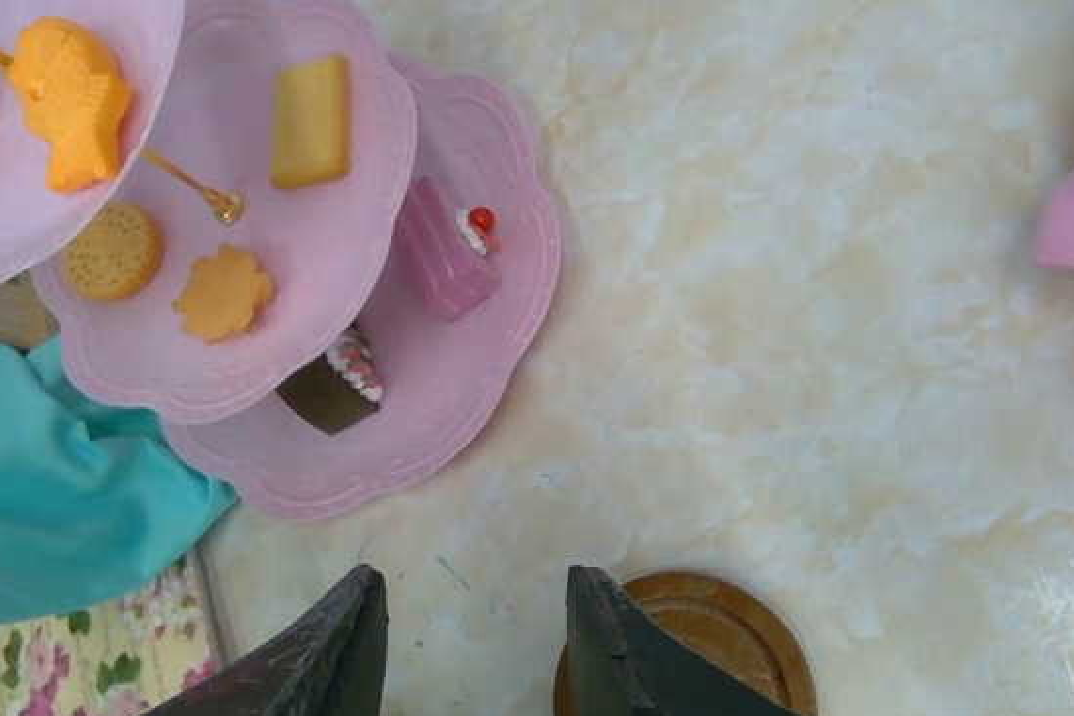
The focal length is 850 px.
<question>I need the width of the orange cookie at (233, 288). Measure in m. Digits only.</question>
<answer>0.042</answer>
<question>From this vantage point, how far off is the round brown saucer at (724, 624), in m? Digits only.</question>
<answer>0.349</answer>
